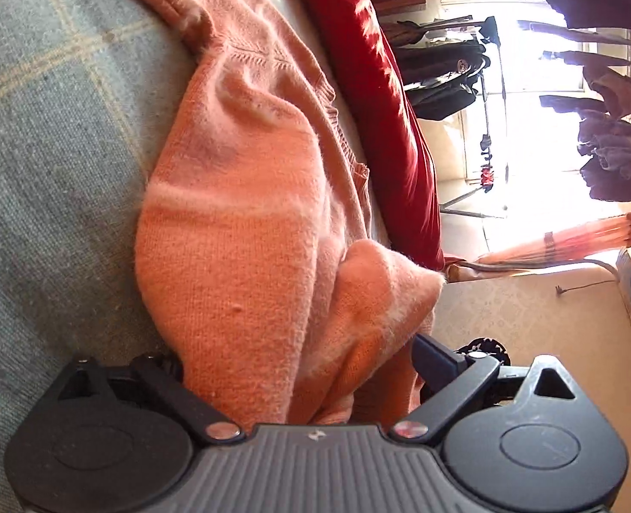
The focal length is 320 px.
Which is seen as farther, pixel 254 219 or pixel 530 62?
pixel 530 62

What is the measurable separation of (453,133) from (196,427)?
2629 millimetres

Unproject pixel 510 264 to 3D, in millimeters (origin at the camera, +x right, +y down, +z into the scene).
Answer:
(1195, 47, 1698)

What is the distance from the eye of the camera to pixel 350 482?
1.82 inches

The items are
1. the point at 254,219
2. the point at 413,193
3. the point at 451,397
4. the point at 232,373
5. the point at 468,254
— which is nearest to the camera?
the point at 451,397

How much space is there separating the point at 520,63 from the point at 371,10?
1872 millimetres

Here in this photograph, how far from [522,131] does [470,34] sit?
1.085m

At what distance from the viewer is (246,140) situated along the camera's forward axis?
0.161 metres

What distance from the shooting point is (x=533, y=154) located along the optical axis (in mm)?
1991

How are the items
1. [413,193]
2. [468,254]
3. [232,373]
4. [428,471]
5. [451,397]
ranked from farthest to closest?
1. [468,254]
2. [413,193]
3. [232,373]
4. [451,397]
5. [428,471]

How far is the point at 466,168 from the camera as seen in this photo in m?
2.423

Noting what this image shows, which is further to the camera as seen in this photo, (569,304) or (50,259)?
(569,304)

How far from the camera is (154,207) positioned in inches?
4.33

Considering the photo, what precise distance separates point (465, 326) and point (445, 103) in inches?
52.07

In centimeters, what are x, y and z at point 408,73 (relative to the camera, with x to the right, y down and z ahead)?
(38.4, -76.3, 113.3)

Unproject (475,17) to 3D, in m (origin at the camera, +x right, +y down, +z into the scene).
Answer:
(0.943, -1.418, 1.315)

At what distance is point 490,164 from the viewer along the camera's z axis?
2.109 meters

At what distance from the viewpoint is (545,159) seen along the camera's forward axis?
1974 mm

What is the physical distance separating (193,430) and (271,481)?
0.081 feet

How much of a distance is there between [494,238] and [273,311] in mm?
2223

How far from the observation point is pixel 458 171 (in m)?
2.463

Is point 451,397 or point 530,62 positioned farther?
point 530,62

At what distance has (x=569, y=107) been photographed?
1458mm
